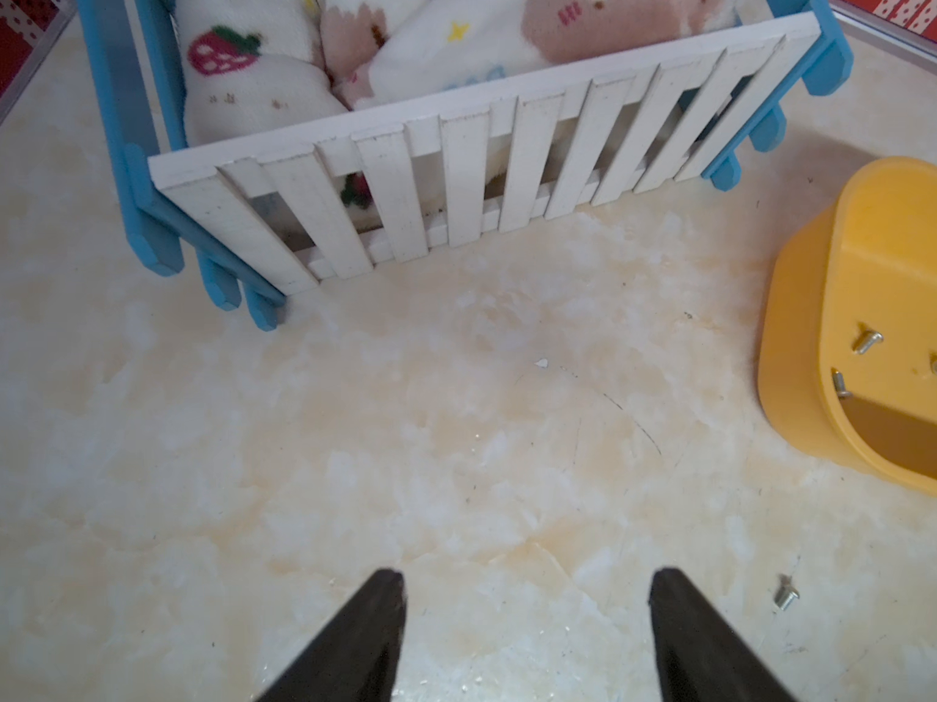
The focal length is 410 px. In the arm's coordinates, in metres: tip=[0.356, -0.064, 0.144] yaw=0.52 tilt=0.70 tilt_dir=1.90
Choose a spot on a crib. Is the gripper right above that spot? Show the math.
Crib: at (189, 191)
Where the gripper would land: (484, 517)
Gap right in the picture ≈ -0.109 m
Gap up in the picture ≈ 0.112 m
Picture right, in the arm's axes = (cos(yaw), sin(yaw)) = (cos(0.52), sin(0.52)) = (0.868, 0.497)
Picture up, in the arm's axes = (-sin(yaw), cos(yaw)) = (-0.497, 0.868)
Move = gap right · picture right + gap up · picture up = -0.109 · (0.868, 0.497) + 0.112 · (-0.497, 0.868) = (-0.150, 0.043) m
Target = tip + move = (0.356, -0.064) + (-0.150, 0.043) = (0.206, -0.021) m
Length of the move = √((-0.150)² + 0.043²) = 0.156 m
Lined up (within 0.02 m)? 0.156 ≥ 0.02, so no
